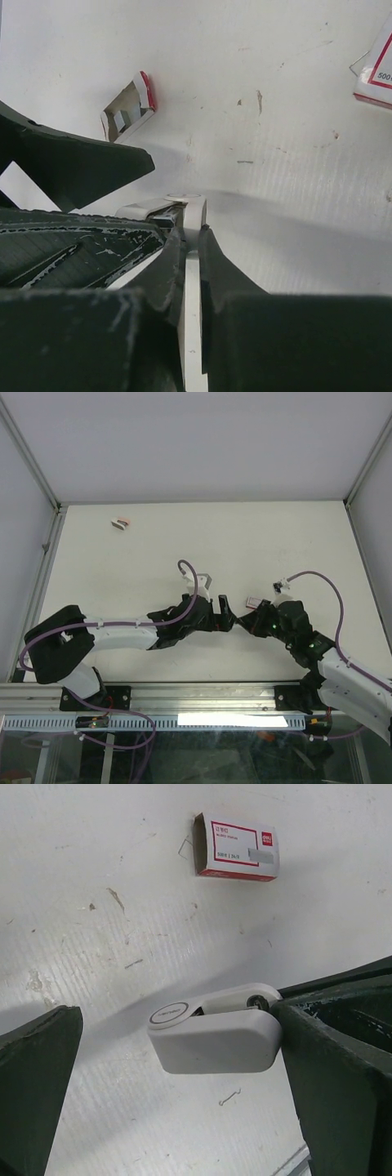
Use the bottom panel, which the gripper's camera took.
(1) Sideways adjustment for the loose bent staple near x=229, y=1097? No need to be exact.
Solution: 4cm right.
(2) Robot self-check: advance 7cm in gripper direction; still short of the red-and-white staple box near x=236, y=848?
Solution: Yes.
(3) Relative to the gripper, is the white stapler near x=215, y=1038 on the left?
Solution: No.
(4) Do we move right or left to line up with the red-and-white staple box near x=236, y=848?
Solution: Right.
